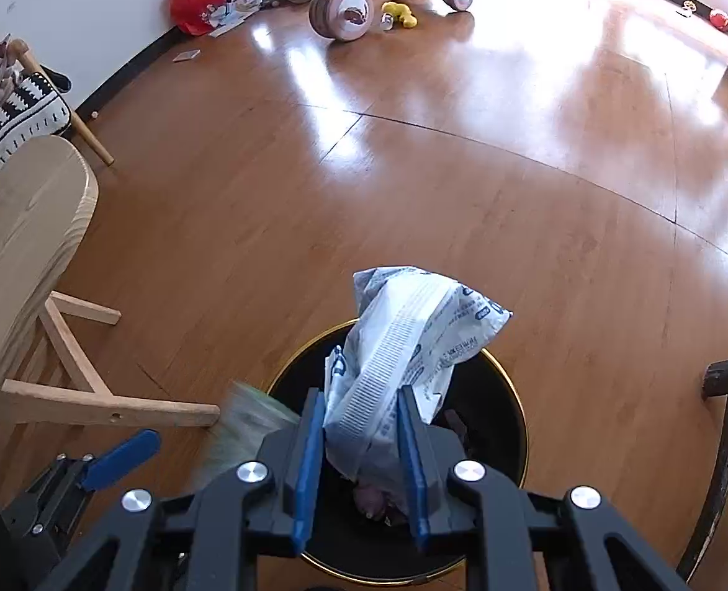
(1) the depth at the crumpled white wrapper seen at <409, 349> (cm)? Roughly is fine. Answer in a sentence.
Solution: The range from the camera to the crumpled white wrapper seen at <409, 349> is 12 centimeters.
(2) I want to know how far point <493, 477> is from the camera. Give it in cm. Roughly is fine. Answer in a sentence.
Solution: Relative to the camera, point <493, 477> sits at a depth of 7 centimeters.
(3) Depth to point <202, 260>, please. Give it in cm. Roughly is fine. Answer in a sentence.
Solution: The camera sees point <202, 260> at a depth of 78 centimeters.
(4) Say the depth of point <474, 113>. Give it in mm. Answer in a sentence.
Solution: The z-distance from the camera to point <474, 113> is 847 millimeters.
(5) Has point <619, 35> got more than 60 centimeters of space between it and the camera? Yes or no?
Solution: yes
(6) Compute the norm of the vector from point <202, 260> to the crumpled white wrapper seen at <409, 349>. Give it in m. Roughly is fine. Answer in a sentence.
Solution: A string stretched from point <202, 260> to the crumpled white wrapper seen at <409, 349> would measure 0.75 meters.
